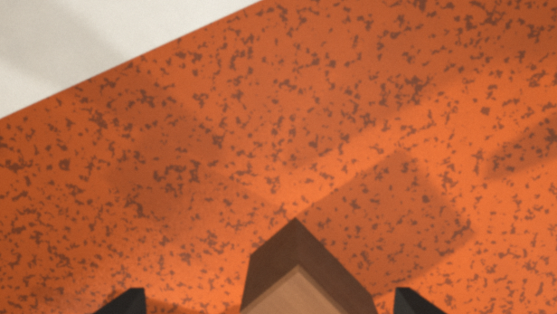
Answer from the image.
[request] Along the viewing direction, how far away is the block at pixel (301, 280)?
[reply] 118 mm
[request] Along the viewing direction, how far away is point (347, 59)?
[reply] 142 mm
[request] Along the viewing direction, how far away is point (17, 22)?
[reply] 141 mm
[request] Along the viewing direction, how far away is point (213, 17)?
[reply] 139 mm
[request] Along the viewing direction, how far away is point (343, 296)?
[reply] 131 mm
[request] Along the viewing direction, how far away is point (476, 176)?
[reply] 153 mm
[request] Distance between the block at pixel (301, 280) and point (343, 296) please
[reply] 23 mm
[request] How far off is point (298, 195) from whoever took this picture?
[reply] 156 mm
